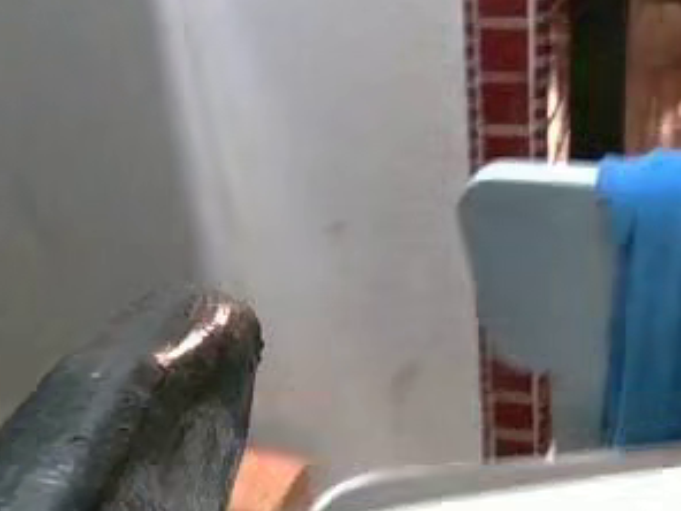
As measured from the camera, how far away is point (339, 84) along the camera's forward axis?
95.0 centimetres

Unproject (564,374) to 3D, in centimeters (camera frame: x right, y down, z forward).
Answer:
(19.2, 10.1, 76.9)

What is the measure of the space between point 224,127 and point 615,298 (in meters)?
0.498

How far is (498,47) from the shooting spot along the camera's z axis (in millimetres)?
861

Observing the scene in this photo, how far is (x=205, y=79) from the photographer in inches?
39.58

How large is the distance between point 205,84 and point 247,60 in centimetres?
5.8

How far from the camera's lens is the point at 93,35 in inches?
33.28

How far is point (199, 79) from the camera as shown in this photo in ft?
3.294

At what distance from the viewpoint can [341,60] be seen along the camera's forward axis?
37.02 inches

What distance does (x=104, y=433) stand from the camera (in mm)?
71

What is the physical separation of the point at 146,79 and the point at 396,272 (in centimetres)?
32.5

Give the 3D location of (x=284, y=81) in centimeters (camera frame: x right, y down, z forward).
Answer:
(-5.5, -17.9, 97.2)

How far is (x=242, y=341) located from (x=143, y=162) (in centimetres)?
84.4

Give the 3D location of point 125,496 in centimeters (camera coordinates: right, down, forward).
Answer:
(-1.6, 1.8, 7.1)

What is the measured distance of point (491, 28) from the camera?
85.8 centimetres

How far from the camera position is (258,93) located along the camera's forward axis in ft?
3.243
